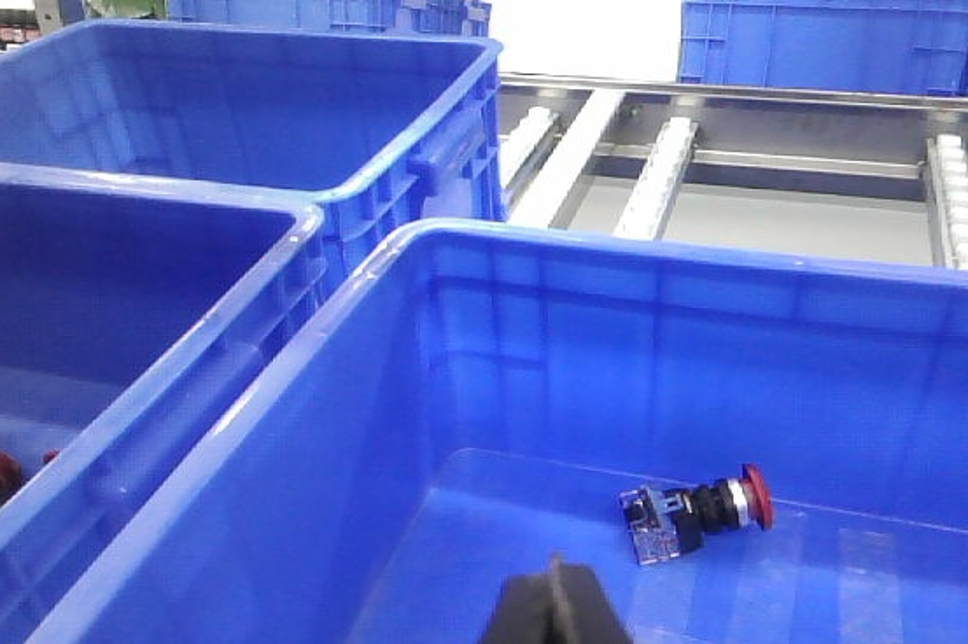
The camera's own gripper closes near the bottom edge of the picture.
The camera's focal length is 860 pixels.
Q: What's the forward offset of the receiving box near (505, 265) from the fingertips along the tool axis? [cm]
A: 36.9
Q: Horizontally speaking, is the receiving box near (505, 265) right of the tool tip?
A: no
